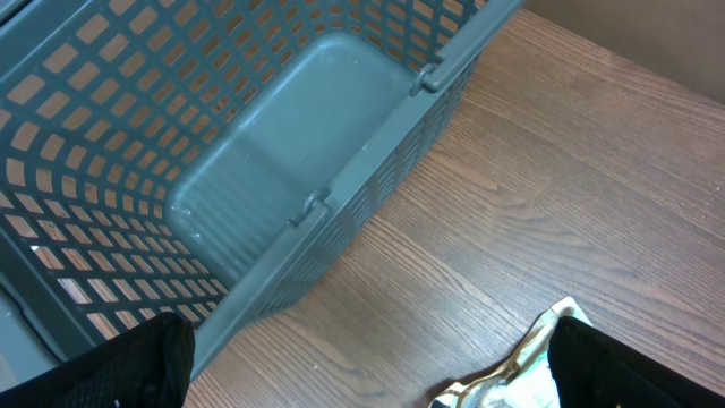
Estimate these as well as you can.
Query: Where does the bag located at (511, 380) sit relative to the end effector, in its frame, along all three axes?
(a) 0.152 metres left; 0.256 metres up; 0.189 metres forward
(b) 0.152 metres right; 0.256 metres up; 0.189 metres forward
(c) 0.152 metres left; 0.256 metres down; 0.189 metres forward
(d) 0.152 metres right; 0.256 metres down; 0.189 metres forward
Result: d
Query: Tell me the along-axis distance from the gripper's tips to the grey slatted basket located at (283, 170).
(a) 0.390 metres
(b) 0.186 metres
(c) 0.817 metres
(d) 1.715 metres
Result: a
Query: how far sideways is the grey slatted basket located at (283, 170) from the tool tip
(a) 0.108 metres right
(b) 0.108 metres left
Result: b
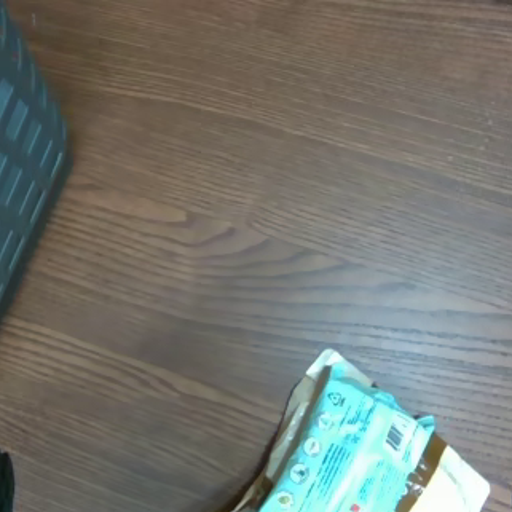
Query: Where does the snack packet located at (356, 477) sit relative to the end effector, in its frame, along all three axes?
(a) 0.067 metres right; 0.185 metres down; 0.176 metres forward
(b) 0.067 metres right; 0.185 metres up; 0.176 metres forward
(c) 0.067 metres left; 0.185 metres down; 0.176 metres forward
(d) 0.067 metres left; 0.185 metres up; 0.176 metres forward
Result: a
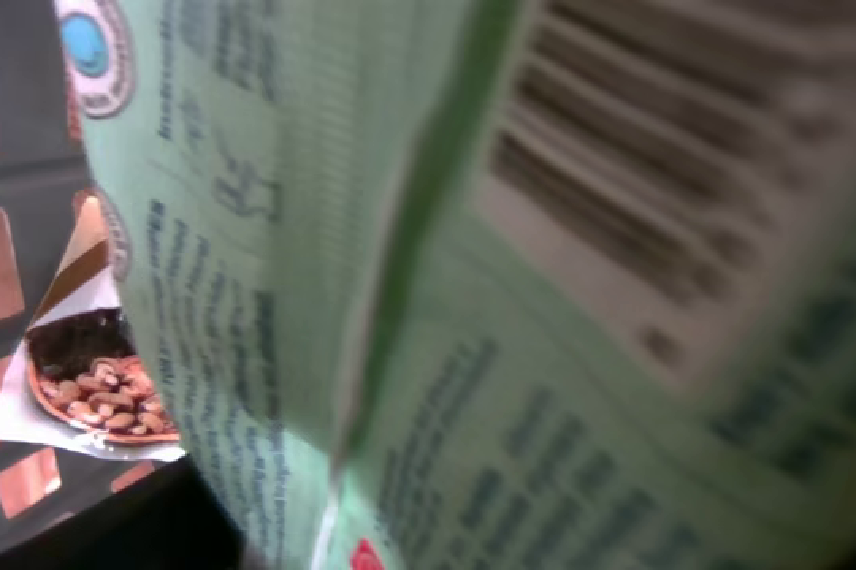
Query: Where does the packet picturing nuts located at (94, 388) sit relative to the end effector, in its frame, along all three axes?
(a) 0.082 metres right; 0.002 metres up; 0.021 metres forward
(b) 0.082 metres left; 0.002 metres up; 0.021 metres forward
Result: b
